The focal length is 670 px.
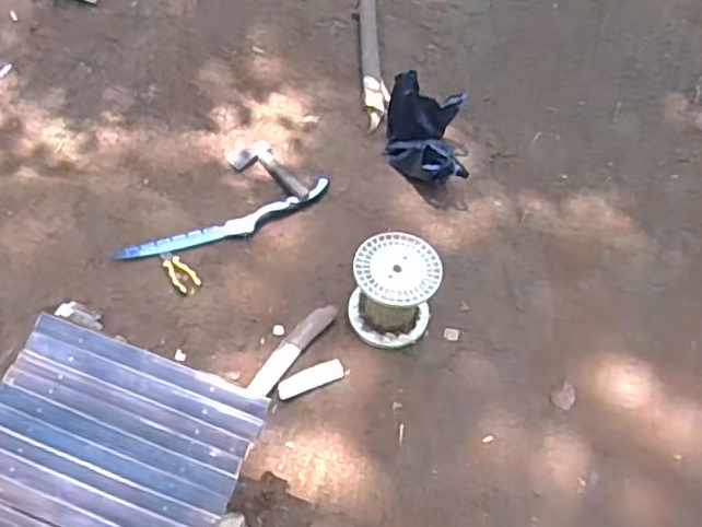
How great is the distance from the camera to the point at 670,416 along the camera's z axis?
1.564 metres

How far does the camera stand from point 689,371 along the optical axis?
65.53 inches

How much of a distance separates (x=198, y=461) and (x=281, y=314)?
633mm

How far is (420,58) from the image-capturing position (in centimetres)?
217.9

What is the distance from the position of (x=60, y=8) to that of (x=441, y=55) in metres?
1.211

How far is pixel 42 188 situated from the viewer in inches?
66.63

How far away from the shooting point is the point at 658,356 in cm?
167.3

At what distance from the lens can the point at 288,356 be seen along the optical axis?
1.492 meters

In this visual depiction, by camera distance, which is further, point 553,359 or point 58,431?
point 553,359

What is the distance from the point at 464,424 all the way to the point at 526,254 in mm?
576

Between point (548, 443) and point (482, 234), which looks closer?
point (548, 443)

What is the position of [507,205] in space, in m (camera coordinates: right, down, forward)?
(0.455, -0.170, 1.938)

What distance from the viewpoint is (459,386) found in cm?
155.5

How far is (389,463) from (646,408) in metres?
0.635

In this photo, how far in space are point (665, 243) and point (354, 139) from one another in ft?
3.097

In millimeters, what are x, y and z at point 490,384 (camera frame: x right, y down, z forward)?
(326, 283, 1564)

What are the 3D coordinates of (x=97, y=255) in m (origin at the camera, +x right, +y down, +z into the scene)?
(-0.608, -0.020, 1.604)

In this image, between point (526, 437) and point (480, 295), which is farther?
point (480, 295)

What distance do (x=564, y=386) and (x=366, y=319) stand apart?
0.499 m

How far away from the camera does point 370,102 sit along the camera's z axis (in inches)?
80.52

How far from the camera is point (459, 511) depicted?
1.377 m

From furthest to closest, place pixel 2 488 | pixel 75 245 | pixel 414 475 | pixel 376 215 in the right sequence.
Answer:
1. pixel 376 215
2. pixel 75 245
3. pixel 414 475
4. pixel 2 488

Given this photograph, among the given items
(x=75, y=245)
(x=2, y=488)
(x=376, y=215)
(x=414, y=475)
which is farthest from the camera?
(x=376, y=215)
